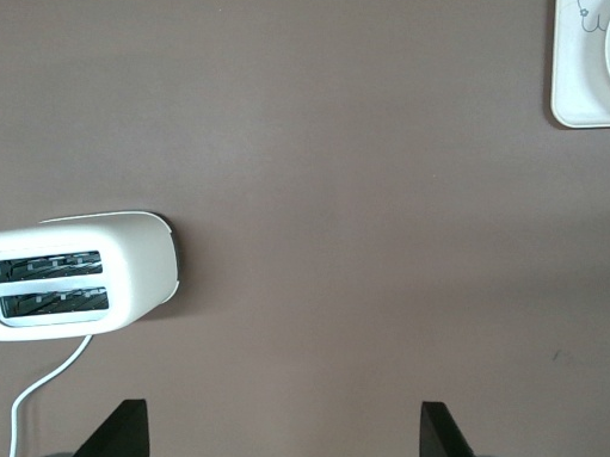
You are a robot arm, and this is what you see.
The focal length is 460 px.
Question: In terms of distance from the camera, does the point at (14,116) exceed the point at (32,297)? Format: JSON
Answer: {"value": true}

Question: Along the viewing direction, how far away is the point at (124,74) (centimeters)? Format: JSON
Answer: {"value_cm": 65.0}

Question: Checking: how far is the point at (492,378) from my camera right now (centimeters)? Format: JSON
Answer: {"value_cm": 66.5}

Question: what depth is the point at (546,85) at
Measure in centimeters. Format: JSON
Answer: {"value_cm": 61.5}

